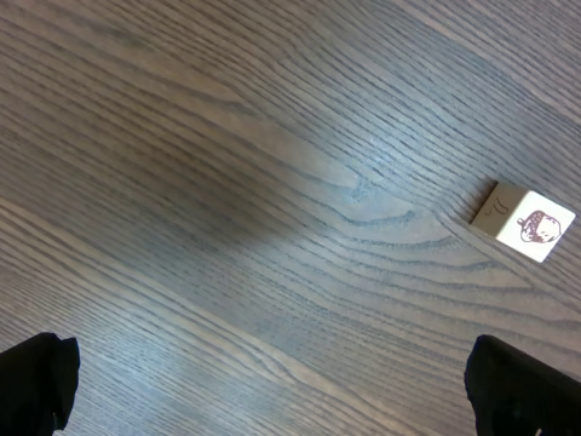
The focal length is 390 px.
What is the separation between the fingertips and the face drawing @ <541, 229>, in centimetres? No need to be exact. 19
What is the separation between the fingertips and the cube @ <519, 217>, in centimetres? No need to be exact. 18
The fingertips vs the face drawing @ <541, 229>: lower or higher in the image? lower
